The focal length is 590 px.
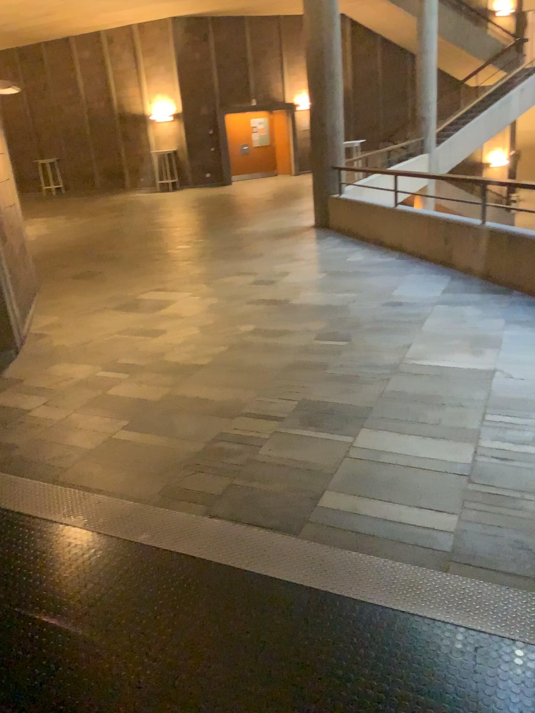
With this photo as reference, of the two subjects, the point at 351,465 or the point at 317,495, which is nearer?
the point at 317,495

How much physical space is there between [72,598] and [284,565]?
31.1 inches

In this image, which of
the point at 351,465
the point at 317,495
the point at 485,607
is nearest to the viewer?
the point at 485,607

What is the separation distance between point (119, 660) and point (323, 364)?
2.60m

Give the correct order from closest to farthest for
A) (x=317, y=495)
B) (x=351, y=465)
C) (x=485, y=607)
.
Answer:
(x=485, y=607) < (x=317, y=495) < (x=351, y=465)

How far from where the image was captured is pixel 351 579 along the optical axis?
2.18 metres

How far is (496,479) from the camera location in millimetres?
2705

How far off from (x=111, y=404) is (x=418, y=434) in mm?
1948

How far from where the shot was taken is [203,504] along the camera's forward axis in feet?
8.93

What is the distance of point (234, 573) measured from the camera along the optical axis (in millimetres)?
2250

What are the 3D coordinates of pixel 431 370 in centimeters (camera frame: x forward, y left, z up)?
(390, -109, -14)

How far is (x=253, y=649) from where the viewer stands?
74.7 inches

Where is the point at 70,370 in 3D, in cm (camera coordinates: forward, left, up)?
(448, 149, -16)

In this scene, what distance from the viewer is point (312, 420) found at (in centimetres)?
341

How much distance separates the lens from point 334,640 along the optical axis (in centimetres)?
190

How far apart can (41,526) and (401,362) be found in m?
2.52

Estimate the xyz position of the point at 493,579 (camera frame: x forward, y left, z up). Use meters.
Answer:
(2.13, -0.82, -0.83)

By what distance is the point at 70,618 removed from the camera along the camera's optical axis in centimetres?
206

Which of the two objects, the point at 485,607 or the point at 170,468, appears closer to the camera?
the point at 485,607

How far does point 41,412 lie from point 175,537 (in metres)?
1.76

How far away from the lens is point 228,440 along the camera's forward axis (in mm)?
3277

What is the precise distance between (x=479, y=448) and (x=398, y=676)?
1.46 meters
